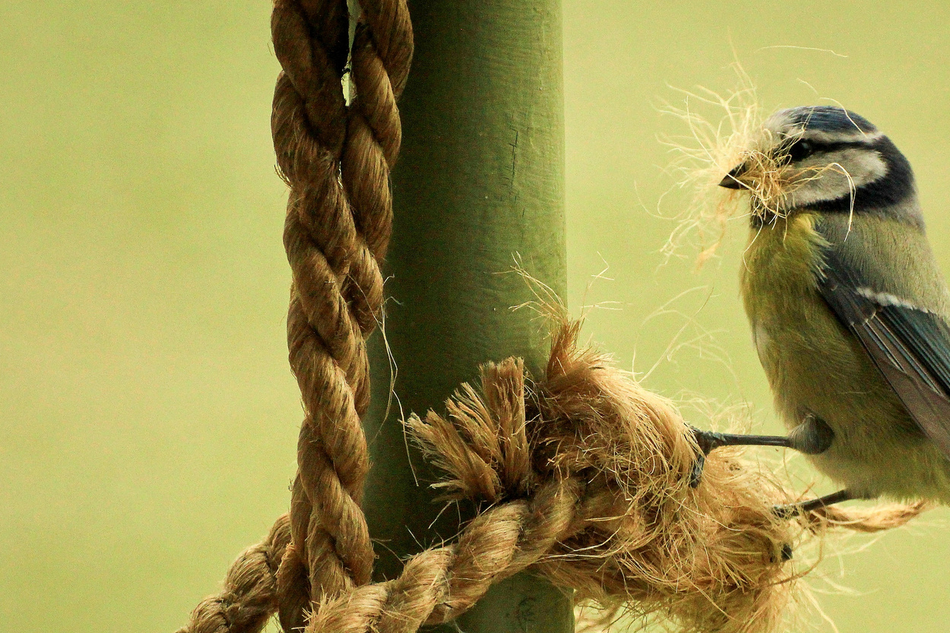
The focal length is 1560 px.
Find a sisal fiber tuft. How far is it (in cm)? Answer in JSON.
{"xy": [637, 506], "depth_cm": 24.0}
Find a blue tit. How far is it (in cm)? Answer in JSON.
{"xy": [871, 339], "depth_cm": 28.6}
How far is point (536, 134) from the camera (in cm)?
24.2
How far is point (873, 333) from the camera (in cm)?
28.7
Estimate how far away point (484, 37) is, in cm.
23.5
